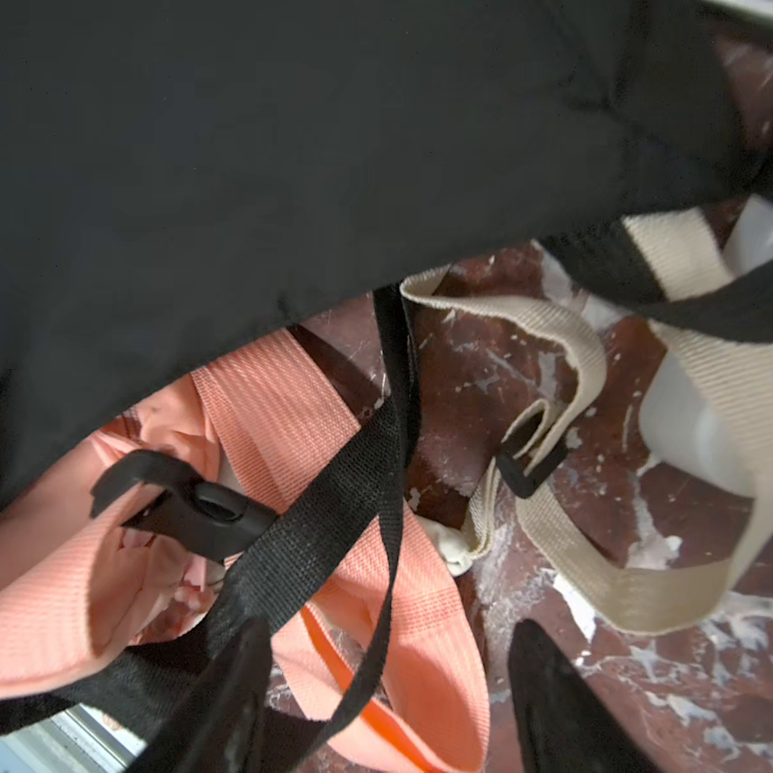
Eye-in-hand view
The up/down offset of the beige strap @ [750, 379] from the tool axis, in the end effector's frame, is 0.04 m up.
The lateral shift required before the jaws line up with the beige strap @ [750, 379] is 0.09 m to the right.
The gripper's remaining advance to be level with the beige strap @ [750, 379] is 0.04 m.
